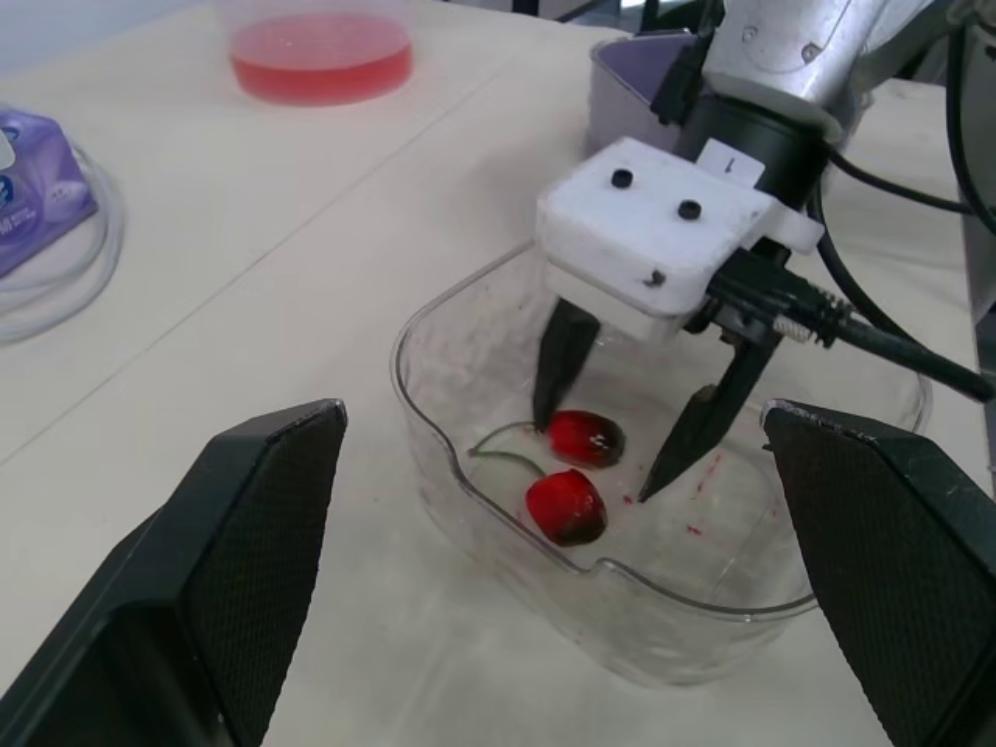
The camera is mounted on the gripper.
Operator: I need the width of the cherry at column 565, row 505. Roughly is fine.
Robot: 25 mm
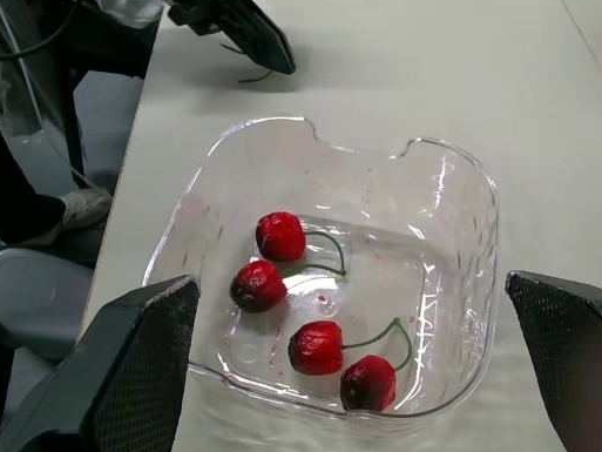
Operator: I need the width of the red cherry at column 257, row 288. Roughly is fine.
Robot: 29 mm
